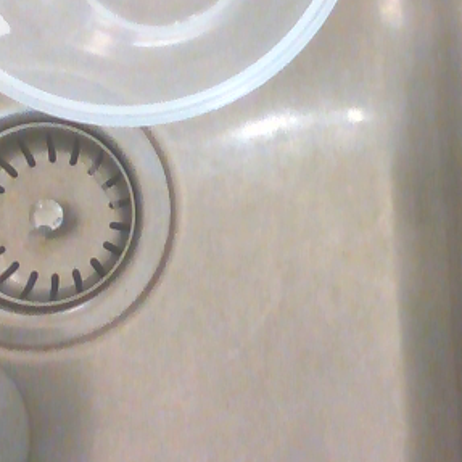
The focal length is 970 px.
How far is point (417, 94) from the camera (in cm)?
40.0
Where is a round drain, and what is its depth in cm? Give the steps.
Pixel: (42, 216)
Endpoints: (42, 123), (42, 309)
Size in the image = 309 − 123 = 186 px
True size ≈ 7.9 cm
Distance from the camera = focal length × true size / size in the image = 970 × 7.9 / 186 = 41.2 cm
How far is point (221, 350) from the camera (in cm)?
40.5
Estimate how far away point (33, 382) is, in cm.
40.6
